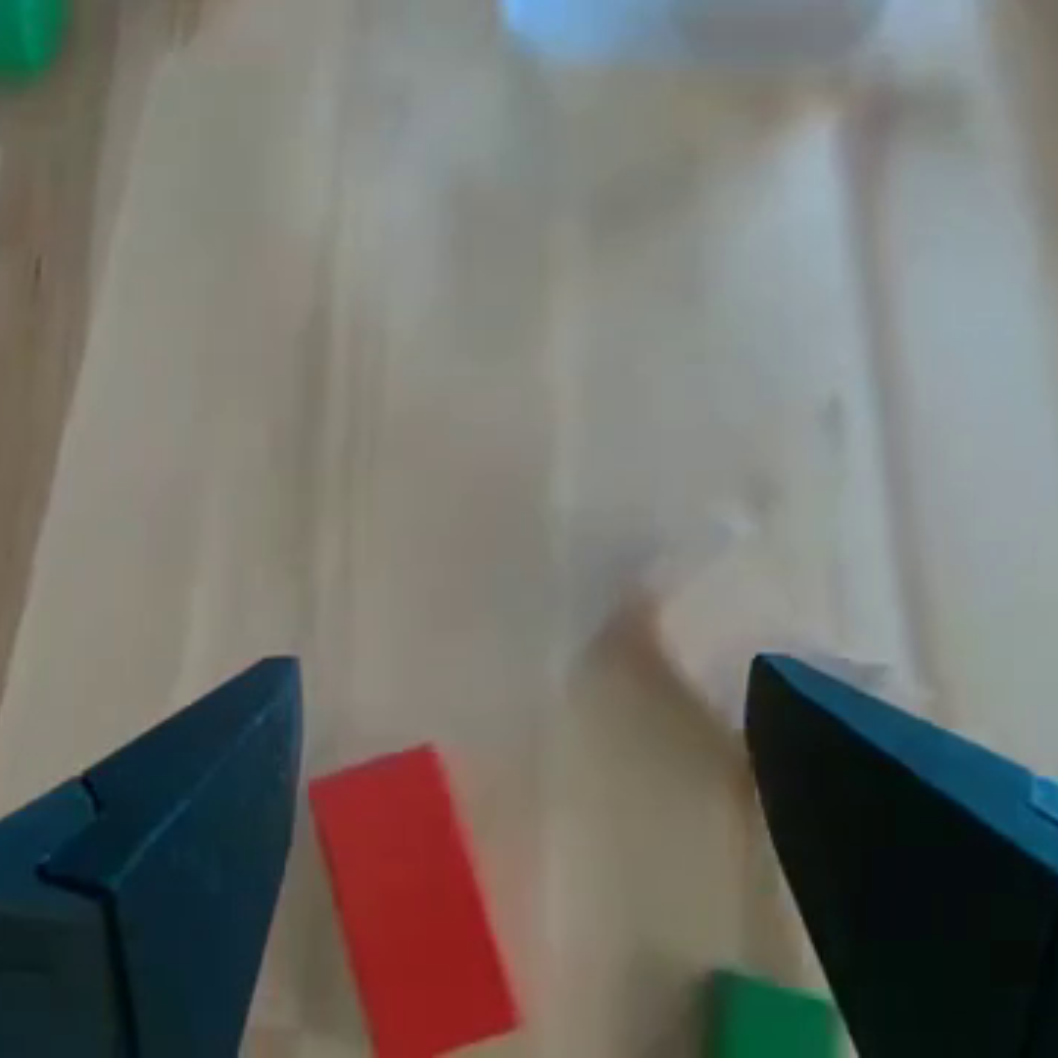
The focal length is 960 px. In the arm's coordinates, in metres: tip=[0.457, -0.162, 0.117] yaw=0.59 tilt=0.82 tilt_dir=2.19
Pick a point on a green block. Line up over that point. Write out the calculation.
Green block: at (768, 1012)
Going straight down, the gripper lands at: (501, 849)
Offset right in the image ≈ 0.053 m
Offset up in the image ≈ -0.034 m
Image right, in the arm's axes = (cos(yaw), sin(yaw)) = (cos(0.59), sin(0.59)) = (0.831, 0.556)
Image up, in the arm's axes = (-sin(yaw), cos(yaw)) = (-0.556, 0.831)
Move = offset right × image right + offset up × image up = 0.053 × (0.831, 0.556) + (-0.034) × (-0.556, 0.831) = (0.063, 0.001) m
Goal = tip + move = (0.457, -0.162) + (0.063, 0.001) = (0.520, -0.161) m
Length of the move = √(0.063² + 0.001²) = 0.063 m
Lined up to begin with (within 0.02 m)? 0.063 ≥ 0.02, so no
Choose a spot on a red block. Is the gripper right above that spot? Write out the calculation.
Red block: at (409, 900)
Going straight down, the gripper lands at: (501, 849)
Offset right in the image ≈ -0.020 m
Offset up in the image ≈ -0.013 m
Image right, in the arm's axes = (cos(yaw), sin(yaw)) = (cos(0.59), sin(0.59)) = (0.831, 0.556)
Image up, in the arm's axes = (-sin(yaw), cos(yaw)) = (-0.556, 0.831)
Move = offset right × image right + offset up × image up = -0.020 × (0.831, 0.556) + (-0.013) × (-0.556, 0.831) = (-0.009, -0.022) m
Goal = tip + move = (0.457, -0.162) + (-0.009, -0.022) = (0.448, -0.184) m
Length of the move = √((-0.009)² + (-0.022)²) = 0.024 m
Lined up (within 0.02 m)? 0.024 ≥ 0.02, so no
